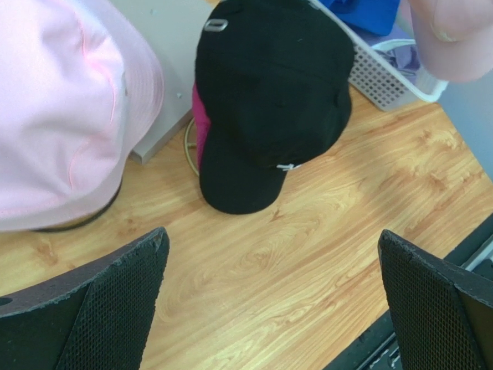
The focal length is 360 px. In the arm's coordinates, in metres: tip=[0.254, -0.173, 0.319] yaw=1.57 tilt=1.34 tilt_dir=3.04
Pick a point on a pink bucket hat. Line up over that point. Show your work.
Pink bucket hat: at (39, 78)
Going straight down, the gripper lands at: (166, 315)
Offset right in the picture: about -0.121 m
Offset up in the picture: about 0.103 m
Picture right, in the arm's axes = (cos(yaw), sin(yaw)) = (cos(1.57), sin(1.57)) = (0.001, 1.000)
Picture up, in the arm's axes = (-sin(yaw), cos(yaw)) = (-1.000, 0.001)
Move = offset right * picture right + offset up * picture up = -0.121 * (0.001, 1.000) + 0.103 * (-1.000, 0.001) = (-0.103, -0.121) m
Target = tip + move = (0.254, -0.173) + (-0.103, -0.121) = (0.151, -0.294) m
Distance to move = sqrt((-0.103)^2 + (-0.121)^2) = 0.159 m
Lined up already (within 0.02 m)? 0.159 >= 0.02, so no
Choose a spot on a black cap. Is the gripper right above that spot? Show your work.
Black cap: at (275, 57)
Going straight down, the gripper lands at: (166, 315)
Offset right in the picture: about 0.033 m
Offset up in the picture: about 0.188 m
Picture right, in the arm's axes = (cos(yaw), sin(yaw)) = (cos(1.57), sin(1.57)) = (0.001, 1.000)
Picture up, in the arm's axes = (-sin(yaw), cos(yaw)) = (-1.000, 0.001)
Move = offset right * picture right + offset up * picture up = 0.033 * (0.001, 1.000) + 0.188 * (-1.000, 0.001) = (-0.188, 0.033) m
Target = tip + move = (0.254, -0.173) + (-0.188, 0.033) = (0.066, -0.140) m
Distance to move = sqrt((-0.188)^2 + 0.033^2) = 0.191 m
Lined up (within 0.02 m)? 0.191 >= 0.02, so no
